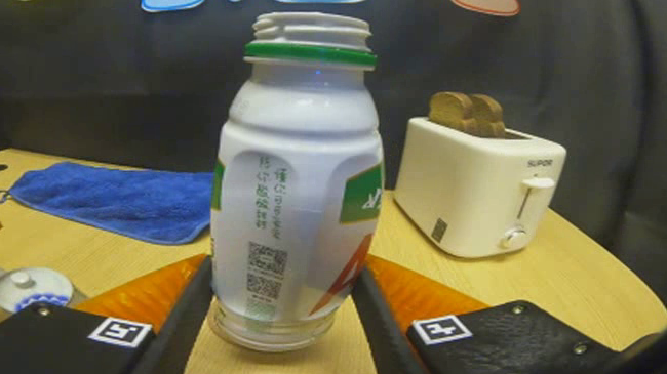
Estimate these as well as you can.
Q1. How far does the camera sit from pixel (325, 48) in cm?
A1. 8.1

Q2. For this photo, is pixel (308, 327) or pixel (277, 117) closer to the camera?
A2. pixel (277, 117)

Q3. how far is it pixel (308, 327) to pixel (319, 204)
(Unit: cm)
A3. 7.8

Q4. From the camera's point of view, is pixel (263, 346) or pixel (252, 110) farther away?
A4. pixel (263, 346)

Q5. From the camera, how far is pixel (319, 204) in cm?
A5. 9.3

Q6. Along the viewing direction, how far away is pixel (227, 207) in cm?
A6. 9.9

